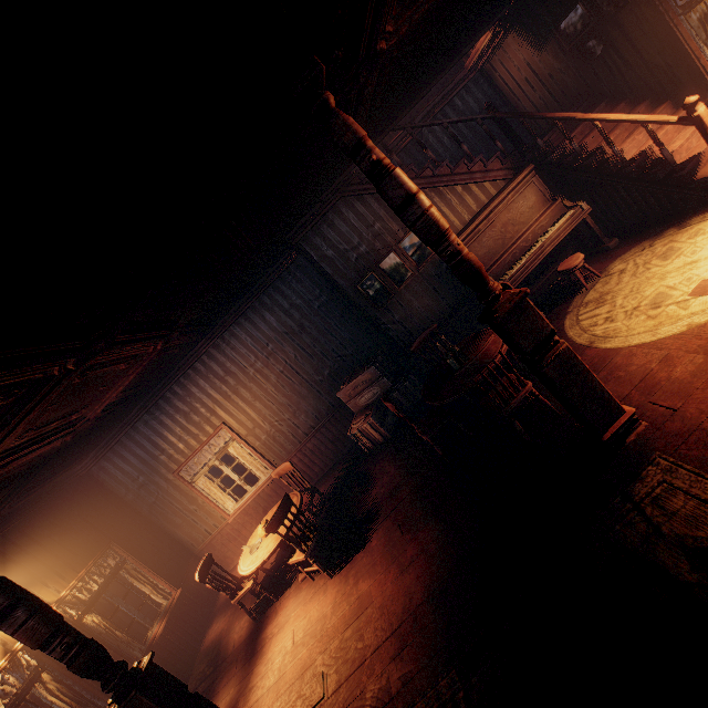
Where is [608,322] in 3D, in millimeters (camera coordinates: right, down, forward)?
(3188, -394, 4426)

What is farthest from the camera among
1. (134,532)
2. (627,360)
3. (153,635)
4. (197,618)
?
(134,532)

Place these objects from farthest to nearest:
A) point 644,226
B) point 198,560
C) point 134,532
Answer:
point 198,560
point 134,532
point 644,226

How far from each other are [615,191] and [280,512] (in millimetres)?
7081

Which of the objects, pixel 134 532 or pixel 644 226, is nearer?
pixel 644 226

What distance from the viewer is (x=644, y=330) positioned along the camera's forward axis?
388cm

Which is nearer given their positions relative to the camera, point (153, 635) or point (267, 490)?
point (153, 635)

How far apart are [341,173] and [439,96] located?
11.5 ft

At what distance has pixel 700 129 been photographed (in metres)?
4.17

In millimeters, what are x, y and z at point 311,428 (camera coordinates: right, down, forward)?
(-957, 1678, 7957)

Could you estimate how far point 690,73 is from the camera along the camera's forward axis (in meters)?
4.95

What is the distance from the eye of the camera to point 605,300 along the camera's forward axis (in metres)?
4.82

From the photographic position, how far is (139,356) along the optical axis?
476 cm

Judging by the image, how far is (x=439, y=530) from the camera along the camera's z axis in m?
4.02

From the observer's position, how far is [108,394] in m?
4.98

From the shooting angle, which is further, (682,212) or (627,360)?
(682,212)

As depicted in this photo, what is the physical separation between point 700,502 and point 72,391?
5521mm

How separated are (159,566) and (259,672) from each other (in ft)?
11.9

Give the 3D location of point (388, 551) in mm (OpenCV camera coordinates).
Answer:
(434, 2460, 4410)

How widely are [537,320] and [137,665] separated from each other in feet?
14.7

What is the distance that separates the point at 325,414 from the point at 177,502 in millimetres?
3789

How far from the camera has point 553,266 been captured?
20.4ft

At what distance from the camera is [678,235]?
15.3 ft
